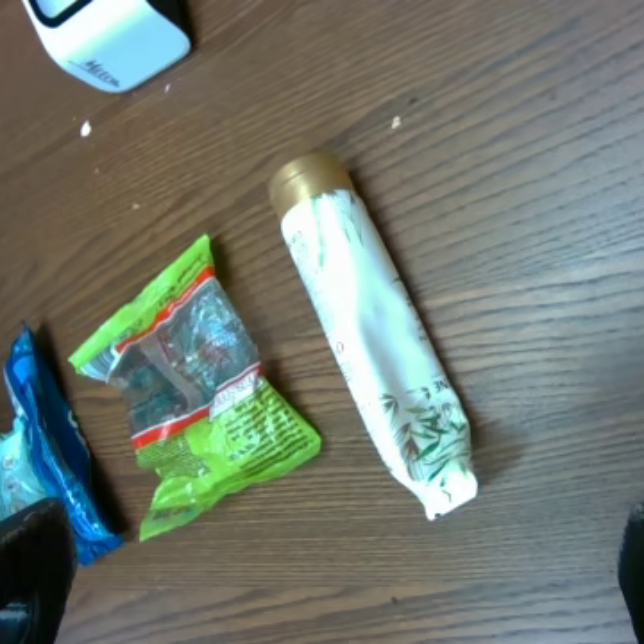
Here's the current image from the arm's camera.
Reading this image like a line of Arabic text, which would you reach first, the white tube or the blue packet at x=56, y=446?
the white tube
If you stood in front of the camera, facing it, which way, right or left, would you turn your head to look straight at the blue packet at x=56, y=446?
right
